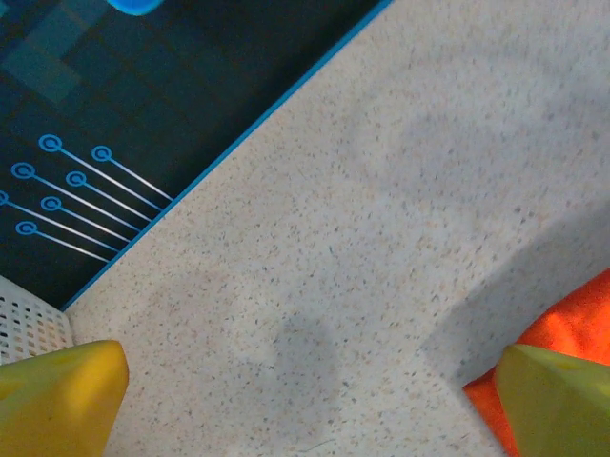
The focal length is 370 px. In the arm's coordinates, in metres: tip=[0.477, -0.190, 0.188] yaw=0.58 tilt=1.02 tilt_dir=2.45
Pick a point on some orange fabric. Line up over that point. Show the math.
Orange fabric: pixel (573, 328)
Going straight down, the gripper lands at: (428, 398)
Error right in the picture ≈ 0.078 m
Error up in the picture ≈ 0.026 m
Picture right, in the arm's axes = (cos(yaw), sin(yaw)) = (cos(0.58), sin(0.58)) = (0.836, 0.548)
Picture up, in the arm's axes = (-sin(yaw), cos(yaw)) = (-0.548, 0.836)
Move = error right * picture right + error up * picture up = 0.078 * (0.836, 0.548) + 0.026 * (-0.548, 0.836) = (0.051, 0.064) m
Goal = tip + move = (0.477, -0.190) + (0.051, 0.064) = (0.528, -0.126) m
Distance to move = sqrt(0.051^2 + 0.064^2) = 0.082 m
Lined up before the move (within 0.02 m)? 0.082 >= 0.02, so no
